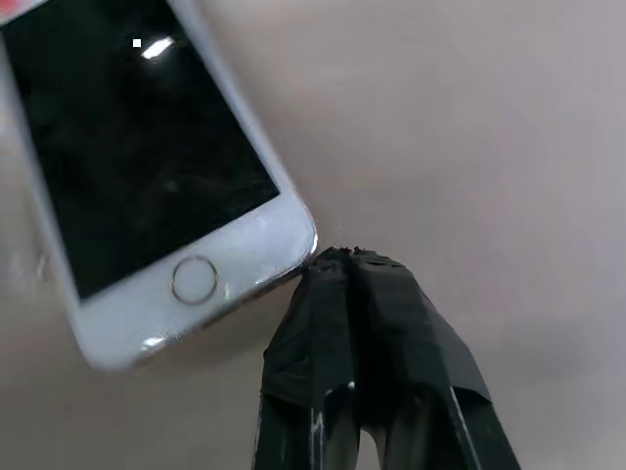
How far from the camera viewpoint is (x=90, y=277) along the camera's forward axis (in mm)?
89

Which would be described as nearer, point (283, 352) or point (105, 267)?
point (283, 352)

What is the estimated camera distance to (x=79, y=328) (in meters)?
0.086

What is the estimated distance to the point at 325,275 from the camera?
2.98 inches

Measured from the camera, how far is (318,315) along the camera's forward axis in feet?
0.215

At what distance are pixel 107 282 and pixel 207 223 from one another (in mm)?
27

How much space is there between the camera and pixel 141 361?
0.085 metres

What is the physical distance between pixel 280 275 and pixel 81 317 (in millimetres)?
46

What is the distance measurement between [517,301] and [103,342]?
0.313ft

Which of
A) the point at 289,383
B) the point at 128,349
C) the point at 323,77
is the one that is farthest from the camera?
the point at 323,77

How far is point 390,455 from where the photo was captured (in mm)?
64

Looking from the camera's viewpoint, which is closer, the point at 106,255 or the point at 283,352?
the point at 283,352

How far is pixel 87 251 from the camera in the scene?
9.1cm

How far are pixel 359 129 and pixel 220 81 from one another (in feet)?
0.128

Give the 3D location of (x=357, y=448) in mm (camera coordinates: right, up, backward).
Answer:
(8, -36, -63)

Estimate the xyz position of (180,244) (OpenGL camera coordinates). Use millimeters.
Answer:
(-30, -2, -90)

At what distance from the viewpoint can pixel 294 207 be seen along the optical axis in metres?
0.091

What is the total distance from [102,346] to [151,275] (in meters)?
0.018

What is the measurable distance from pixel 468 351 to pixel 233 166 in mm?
65

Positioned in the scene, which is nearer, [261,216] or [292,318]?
[292,318]

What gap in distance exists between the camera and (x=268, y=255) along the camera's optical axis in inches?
3.48

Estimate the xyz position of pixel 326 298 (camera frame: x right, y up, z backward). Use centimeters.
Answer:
(0.3, -1.1, -7.0)

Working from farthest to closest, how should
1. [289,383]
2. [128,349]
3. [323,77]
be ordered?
[323,77]
[128,349]
[289,383]
